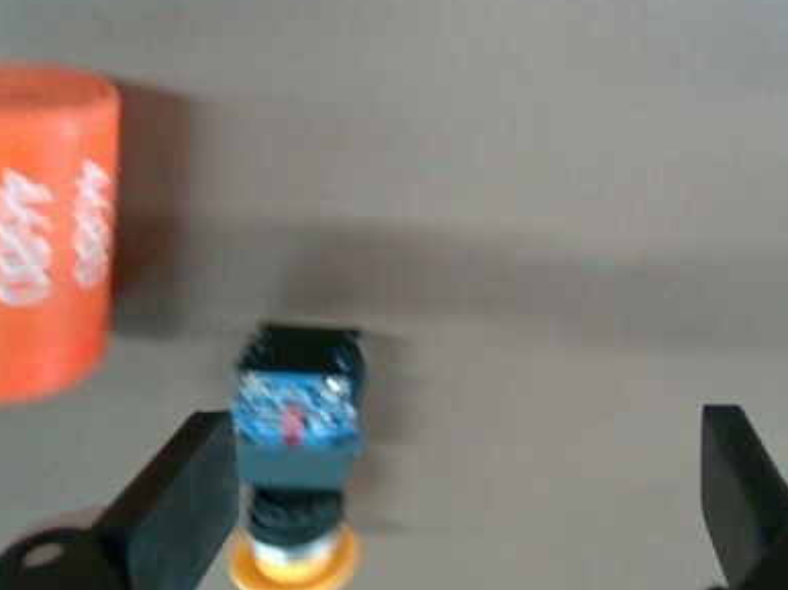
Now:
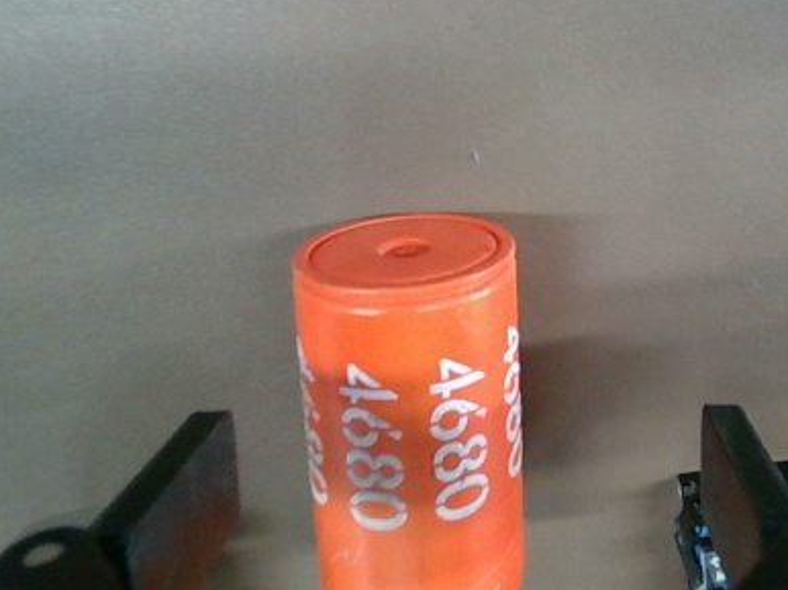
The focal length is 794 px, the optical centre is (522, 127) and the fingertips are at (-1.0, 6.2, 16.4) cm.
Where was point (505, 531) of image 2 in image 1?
[66, 327]
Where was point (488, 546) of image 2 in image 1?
[45, 334]
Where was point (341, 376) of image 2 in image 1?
out of view
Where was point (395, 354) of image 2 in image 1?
out of view
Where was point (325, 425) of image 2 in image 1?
out of view
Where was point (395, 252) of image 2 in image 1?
[0, 85]
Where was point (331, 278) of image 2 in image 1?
out of view
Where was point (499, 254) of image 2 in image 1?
[93, 103]
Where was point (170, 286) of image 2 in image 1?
out of view
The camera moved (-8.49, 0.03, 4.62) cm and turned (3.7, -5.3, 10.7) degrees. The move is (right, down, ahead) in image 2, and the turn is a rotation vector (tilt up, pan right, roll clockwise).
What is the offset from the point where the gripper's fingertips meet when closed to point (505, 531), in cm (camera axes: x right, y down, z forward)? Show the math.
In image 1: (66, 327)
Lens distortion: small
With the camera's turn undone = (66, 327) rotated by (-3.7, 5.3, -10.7) degrees = (198, 445)
Parallax in x = 198 - 505 = -307 px
Pixels from centre = 198 - 522 = -324 px
Depth = (focal length · move right - pixels from centre · move ahead) / parallax = (794 · (-8.49) - (-324) · 4.62) / (-307) = (-6741.06 - (-1496.88)) / (-307) = -5244.18 / (-307) = 17.1 cm
Right of the camera = (x - centre x) · depth / focal length = (505 - 522) · 17.1 / 794 = -0.4 cm
Down from the camera = (y - centre y) · depth / focal length = (531 - 127) · 17.1 / 794 = 8.7 cm
From the fingertips = (right, down, depth) - fingertips = (-0.4, 8.7, 17.1) - (-1.0, 6.2, 16.4) = (0.6, 2.5, 0.7) cm
If I closed now, would that point be between the fingertips? no
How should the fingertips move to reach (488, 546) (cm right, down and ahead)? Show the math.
In image 1: (45, 334)
Lens distortion: small
With the camera's turn undone = (45, 334) rotated by (-3.7, 5.3, -10.7) degrees = (180, 455)
Parallax in x = 180 - 488 = -308 px
Pixels from centre = 180 - 522 = -342 px
Depth = (focal length · move right - pixels from centre · move ahead) / parallax = (794 · (-8.49) - (-342) · 4.62) / (-308) = (-6741.06 - (-1580.04)) / (-308) = -5161.02 / (-308) = 16.8 cm
Right of the camera = (x - centre x) · depth / focal length = (488 - 522) · 16.8 / 794 = -0.7 cm
Down from the camera = (y - centre y) · depth / focal length = (546 - 127) · 16.8 / 794 = 8.9 cm
From the fingertips = (right, down, depth) - fingertips = (-0.7, 8.9, 16.8) - (-1.0, 6.2, 16.4) = (0.3, 2.7, 0.4) cm
If I closed now, would that point be between the fingertips? no
